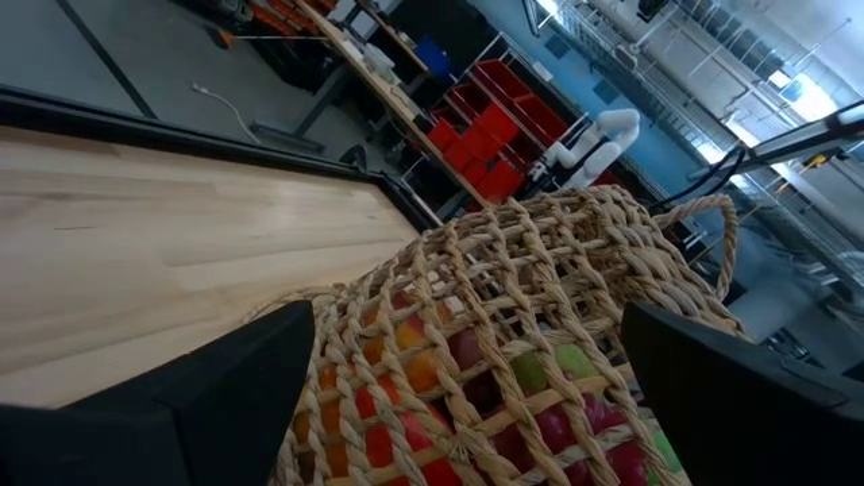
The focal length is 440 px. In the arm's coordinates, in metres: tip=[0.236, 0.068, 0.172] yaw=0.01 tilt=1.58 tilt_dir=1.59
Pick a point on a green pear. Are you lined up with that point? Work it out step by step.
Green pear: at (571, 358)
Going straight down, the gripper lands: below the picture
Gap right in the picture ≈ 0.082 m
Gap up in the picture ≈ 0.079 m
Picture right, in the arm's axes = (cos(yaw), sin(yaw)) = (cos(0.01), sin(0.01)) = (1.000, 0.010)
Picture up, in the arm's axes = (-sin(yaw), cos(yaw)) = (-0.010, 1.000)
Move = gap right × picture right + gap up × picture up = 0.082 × (1.000, 0.010) + 0.079 × (-0.010, 1.000) = (0.081, 0.080) m
New position = tip + move = (0.236, 0.068) + (0.081, 0.080) = (0.317, 0.148) m
Distance to move = √(0.081² + 0.080²) = 0.114 m
Lined up (within 0.02 m)? 0.114 ≥ 0.02, so no
